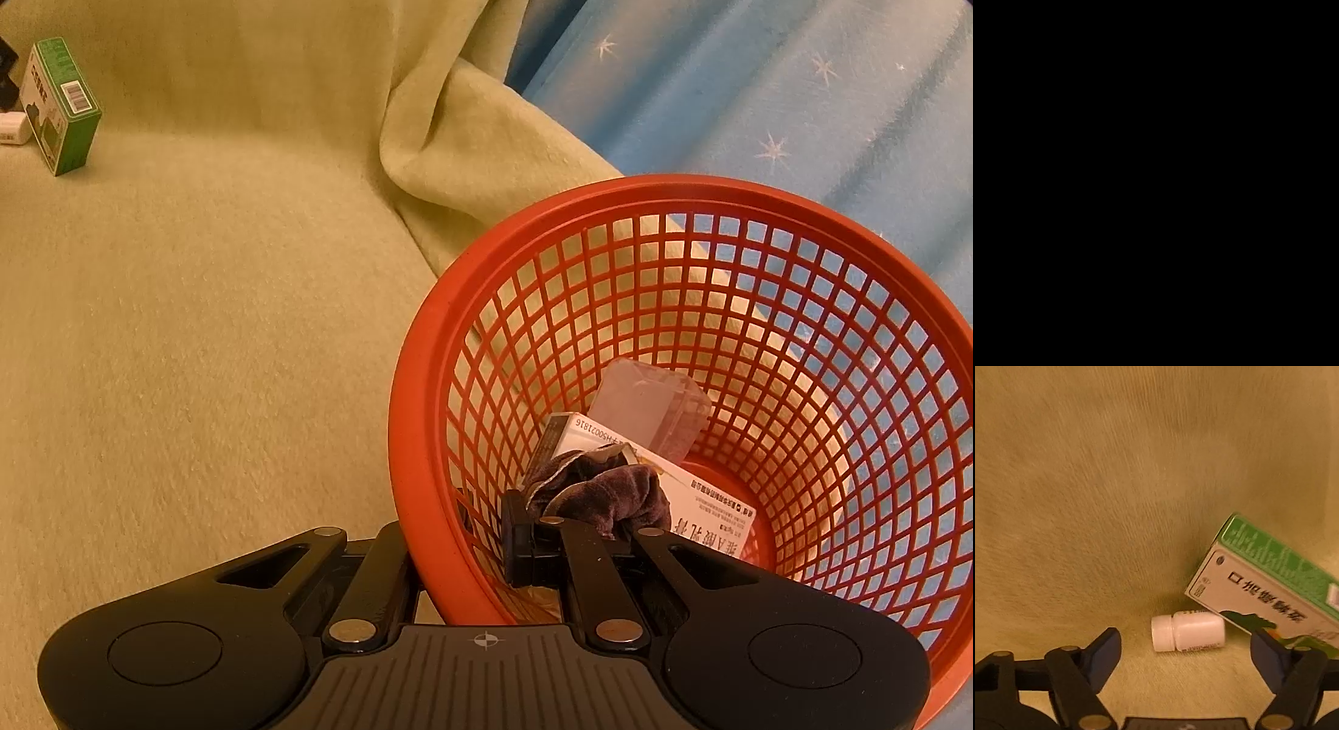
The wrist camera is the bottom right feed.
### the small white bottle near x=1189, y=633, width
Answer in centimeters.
2.6 cm.

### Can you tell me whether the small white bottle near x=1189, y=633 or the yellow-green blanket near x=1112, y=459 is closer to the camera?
The yellow-green blanket.

